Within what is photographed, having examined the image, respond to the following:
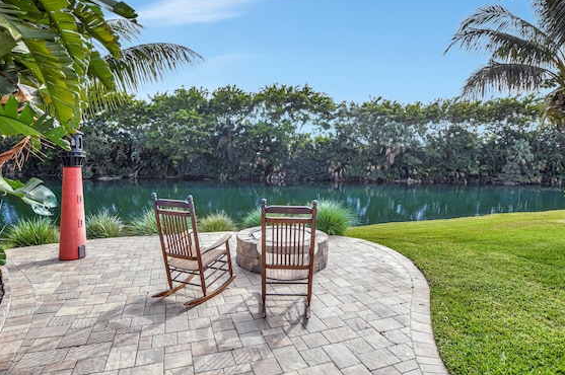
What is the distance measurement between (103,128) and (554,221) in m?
29.6

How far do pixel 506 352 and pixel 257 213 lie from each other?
601 cm

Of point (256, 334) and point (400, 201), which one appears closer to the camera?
point (256, 334)

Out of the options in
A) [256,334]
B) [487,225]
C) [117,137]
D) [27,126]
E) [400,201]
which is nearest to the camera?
[27,126]

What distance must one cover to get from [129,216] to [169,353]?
36.5 ft

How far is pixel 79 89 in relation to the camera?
2313 millimetres

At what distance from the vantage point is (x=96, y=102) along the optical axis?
5.57 meters

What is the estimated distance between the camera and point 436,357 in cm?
229

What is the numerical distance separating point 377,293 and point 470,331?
0.95 metres

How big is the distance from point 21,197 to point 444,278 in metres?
4.39

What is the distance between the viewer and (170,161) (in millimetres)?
28061

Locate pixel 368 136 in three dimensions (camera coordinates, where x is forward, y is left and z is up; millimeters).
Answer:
(27391, -7766, 4638)

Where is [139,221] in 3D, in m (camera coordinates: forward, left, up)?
(8.15, 3.72, -0.87)

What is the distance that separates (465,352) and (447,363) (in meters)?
0.23

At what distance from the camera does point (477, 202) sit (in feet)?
61.5

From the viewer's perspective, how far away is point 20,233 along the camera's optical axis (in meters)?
5.70

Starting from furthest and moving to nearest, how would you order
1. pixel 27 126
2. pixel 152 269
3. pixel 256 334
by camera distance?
pixel 152 269, pixel 256 334, pixel 27 126

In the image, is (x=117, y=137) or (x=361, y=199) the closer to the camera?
(x=361, y=199)

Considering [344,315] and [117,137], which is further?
[117,137]

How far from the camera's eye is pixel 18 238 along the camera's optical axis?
5.66 meters

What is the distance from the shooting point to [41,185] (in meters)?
3.11

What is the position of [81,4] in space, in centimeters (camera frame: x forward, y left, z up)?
(242, 158, 144)

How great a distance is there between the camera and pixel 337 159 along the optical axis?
28715mm
